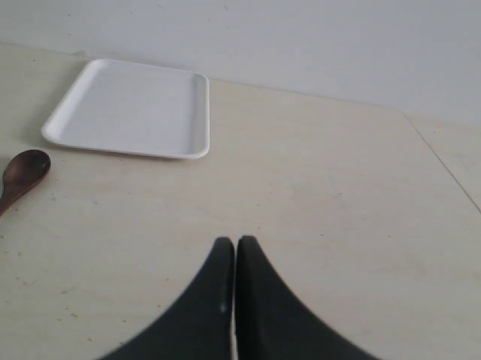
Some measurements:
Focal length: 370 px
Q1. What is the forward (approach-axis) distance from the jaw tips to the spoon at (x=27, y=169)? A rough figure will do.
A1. 25 cm

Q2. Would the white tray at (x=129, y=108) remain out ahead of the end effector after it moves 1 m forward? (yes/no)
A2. No

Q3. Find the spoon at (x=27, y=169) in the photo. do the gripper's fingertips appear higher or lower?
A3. Lower

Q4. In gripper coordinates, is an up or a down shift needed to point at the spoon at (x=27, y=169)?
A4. Down

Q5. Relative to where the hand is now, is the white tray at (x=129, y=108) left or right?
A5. Left

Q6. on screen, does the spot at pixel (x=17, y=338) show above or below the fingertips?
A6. Below

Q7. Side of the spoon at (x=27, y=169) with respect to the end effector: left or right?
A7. Left

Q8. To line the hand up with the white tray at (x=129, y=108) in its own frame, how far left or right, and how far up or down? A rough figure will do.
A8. Left: 15 cm; down: 4 cm

